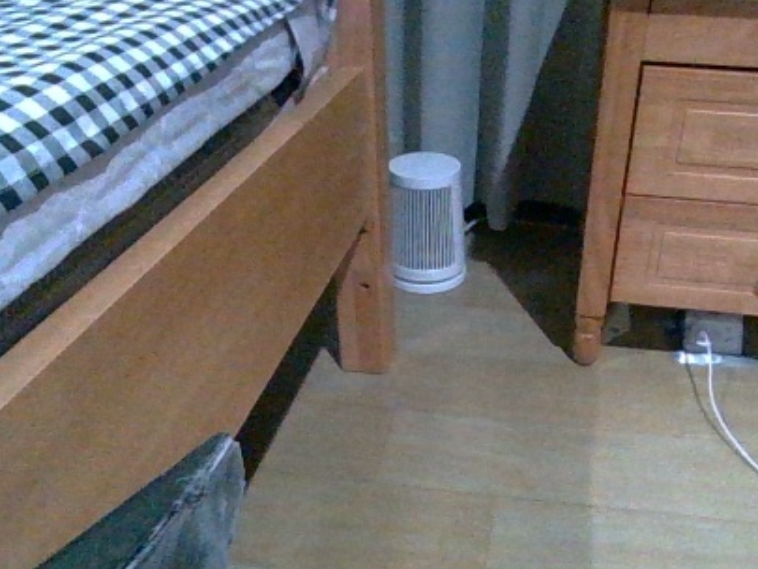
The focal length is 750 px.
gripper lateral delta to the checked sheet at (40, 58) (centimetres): 22.2 to the left
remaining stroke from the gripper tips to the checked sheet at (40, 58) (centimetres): 30.4
